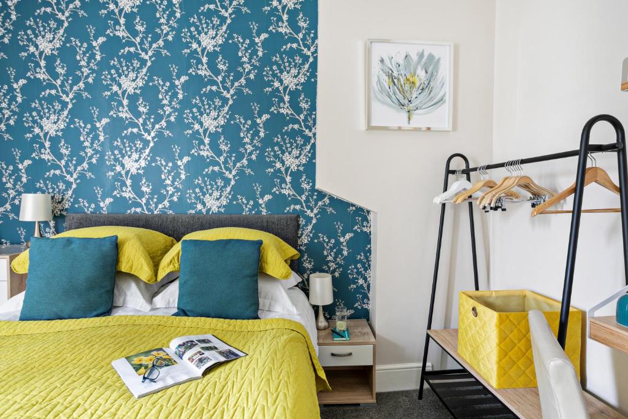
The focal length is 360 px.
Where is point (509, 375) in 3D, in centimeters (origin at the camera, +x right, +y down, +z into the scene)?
(85, 72, 157)

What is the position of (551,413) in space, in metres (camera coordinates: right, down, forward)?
(0.66, 0.57, 1.01)

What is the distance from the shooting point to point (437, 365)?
248 cm

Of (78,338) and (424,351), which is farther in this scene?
(424,351)

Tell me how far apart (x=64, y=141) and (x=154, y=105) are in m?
0.67

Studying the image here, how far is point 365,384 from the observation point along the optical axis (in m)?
2.34

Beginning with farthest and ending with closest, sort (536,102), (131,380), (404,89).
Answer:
(404,89) > (536,102) > (131,380)

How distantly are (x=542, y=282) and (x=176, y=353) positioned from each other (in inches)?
72.7

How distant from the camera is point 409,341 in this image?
8.02ft

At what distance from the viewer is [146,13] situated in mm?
2451

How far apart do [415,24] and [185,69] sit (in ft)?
5.15

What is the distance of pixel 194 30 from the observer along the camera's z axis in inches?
97.0

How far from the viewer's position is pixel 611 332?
3.49ft

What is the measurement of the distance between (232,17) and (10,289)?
7.47 feet

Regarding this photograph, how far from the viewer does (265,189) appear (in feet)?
8.30

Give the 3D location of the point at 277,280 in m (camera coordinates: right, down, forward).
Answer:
(-0.21, 0.42, 2.12)

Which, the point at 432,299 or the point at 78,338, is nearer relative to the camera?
the point at 78,338

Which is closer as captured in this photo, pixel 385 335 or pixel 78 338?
pixel 78 338

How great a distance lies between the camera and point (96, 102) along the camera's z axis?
97.7 inches

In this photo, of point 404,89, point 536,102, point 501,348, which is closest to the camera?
point 501,348

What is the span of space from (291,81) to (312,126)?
0.34 metres

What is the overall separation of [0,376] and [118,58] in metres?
2.02

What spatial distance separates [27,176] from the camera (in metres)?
2.52
